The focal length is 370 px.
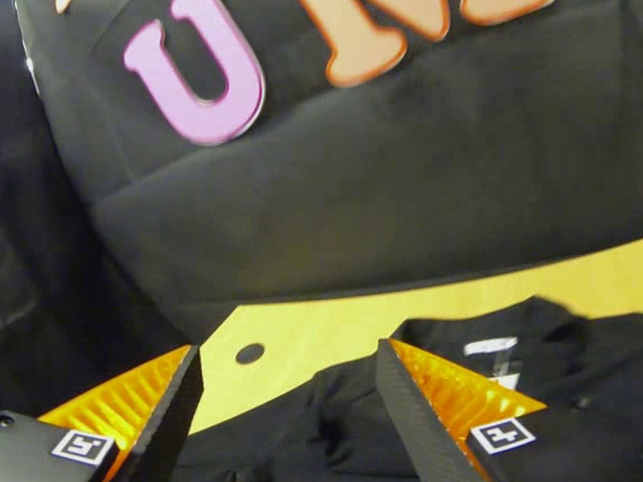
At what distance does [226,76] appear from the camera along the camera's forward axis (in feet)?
1.752

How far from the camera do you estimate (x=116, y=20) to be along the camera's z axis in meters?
0.532

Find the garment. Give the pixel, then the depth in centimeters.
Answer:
(332, 472), 30.6 centimeters

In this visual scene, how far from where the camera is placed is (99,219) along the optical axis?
893 mm

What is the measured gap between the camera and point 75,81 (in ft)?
2.166

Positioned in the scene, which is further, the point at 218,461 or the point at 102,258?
the point at 102,258

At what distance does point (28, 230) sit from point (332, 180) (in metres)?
0.781

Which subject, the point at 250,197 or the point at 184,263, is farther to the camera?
the point at 184,263

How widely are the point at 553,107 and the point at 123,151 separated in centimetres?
81.2

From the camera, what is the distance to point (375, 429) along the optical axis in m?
0.344

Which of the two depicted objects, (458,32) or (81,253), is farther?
(81,253)

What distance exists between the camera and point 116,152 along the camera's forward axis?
72.8 cm

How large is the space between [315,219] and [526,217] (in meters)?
0.336

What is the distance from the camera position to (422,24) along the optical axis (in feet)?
1.285

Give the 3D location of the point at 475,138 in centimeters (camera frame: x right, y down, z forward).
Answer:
(20.9, -15.0, 45.3)

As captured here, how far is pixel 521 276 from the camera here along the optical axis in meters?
0.457

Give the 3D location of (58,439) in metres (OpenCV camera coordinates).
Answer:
(-0.061, 0.057, 0.061)

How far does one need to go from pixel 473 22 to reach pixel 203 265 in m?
0.736
